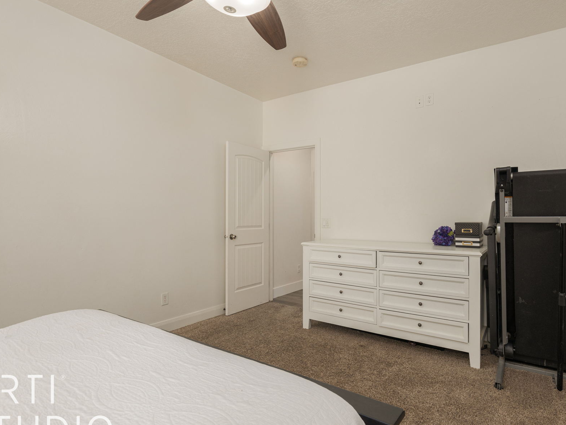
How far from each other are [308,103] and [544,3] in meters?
2.37

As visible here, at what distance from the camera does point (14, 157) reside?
95.0 inches

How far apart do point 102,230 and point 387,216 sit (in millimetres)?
2690

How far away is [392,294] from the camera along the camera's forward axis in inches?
108

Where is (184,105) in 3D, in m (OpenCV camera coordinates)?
(-1.01, -1.10, 3.50)

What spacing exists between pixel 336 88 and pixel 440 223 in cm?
195

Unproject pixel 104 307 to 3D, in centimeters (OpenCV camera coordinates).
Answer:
(-149, 80, 282)

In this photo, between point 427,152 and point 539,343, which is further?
point 427,152

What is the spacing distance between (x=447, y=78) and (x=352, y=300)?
2332 mm

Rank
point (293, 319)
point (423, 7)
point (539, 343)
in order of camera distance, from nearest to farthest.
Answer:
point (539, 343), point (423, 7), point (293, 319)

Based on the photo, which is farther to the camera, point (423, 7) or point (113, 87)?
point (113, 87)

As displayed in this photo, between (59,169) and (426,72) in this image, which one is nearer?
(59,169)

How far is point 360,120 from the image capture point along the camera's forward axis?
3.61m

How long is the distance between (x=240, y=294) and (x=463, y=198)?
264 centimetres

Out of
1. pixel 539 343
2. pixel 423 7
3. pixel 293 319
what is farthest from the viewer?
pixel 293 319

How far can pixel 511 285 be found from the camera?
2.10m

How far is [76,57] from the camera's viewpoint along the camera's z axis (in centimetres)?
273

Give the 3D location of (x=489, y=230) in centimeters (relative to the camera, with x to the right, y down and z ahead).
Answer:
(144, 13, 214)

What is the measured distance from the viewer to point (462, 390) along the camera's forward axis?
197cm

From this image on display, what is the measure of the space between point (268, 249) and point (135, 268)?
1.73m

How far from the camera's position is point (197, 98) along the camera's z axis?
11.9ft

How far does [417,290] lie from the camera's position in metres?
2.60

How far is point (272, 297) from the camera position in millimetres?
4431
